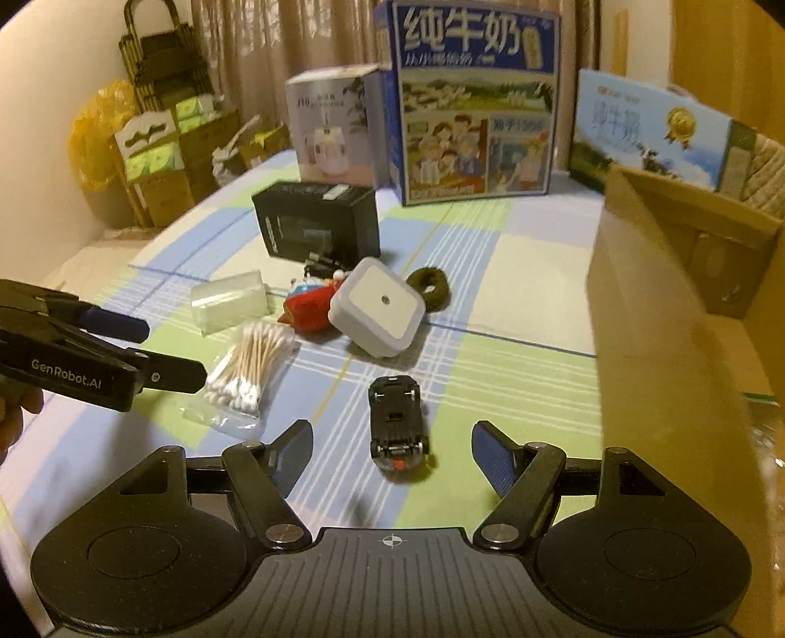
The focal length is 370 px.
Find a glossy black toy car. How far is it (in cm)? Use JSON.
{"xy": [396, 422], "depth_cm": 21.2}
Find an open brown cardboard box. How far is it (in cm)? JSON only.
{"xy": [653, 314], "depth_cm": 14.9}
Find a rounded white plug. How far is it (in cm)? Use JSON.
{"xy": [378, 314], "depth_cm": 25.8}
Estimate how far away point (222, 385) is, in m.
0.246
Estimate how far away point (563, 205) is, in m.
0.452
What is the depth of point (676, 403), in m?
0.113
